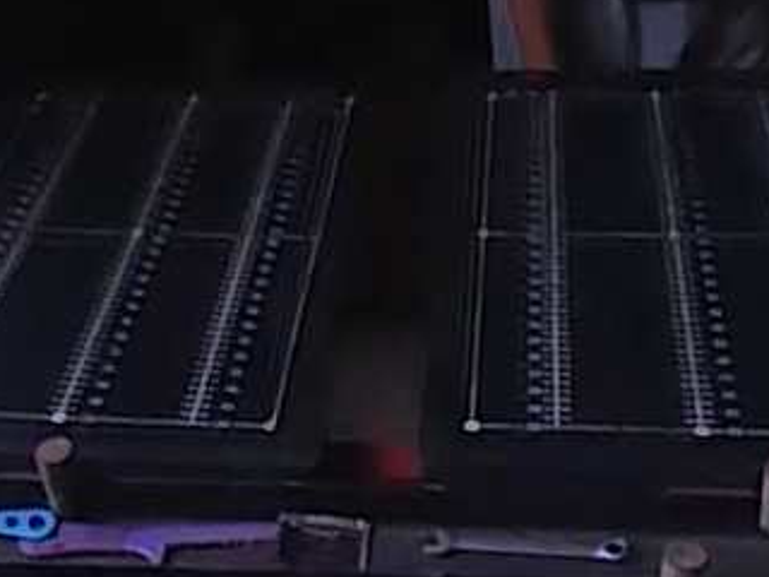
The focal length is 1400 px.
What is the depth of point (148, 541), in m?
0.916
